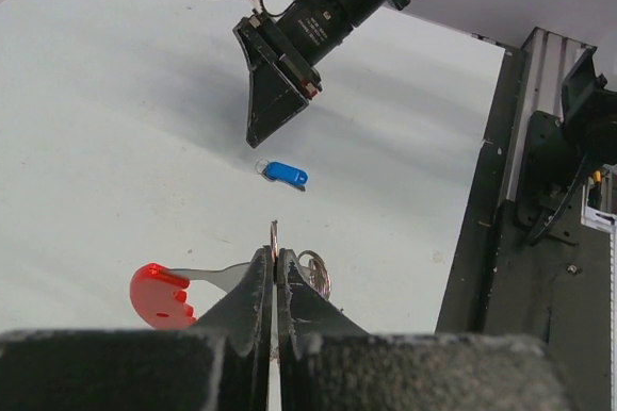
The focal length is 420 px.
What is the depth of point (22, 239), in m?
0.41
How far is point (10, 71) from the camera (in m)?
0.53
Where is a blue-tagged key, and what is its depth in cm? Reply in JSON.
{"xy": [277, 171], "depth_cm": 47.4}
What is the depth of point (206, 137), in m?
0.50
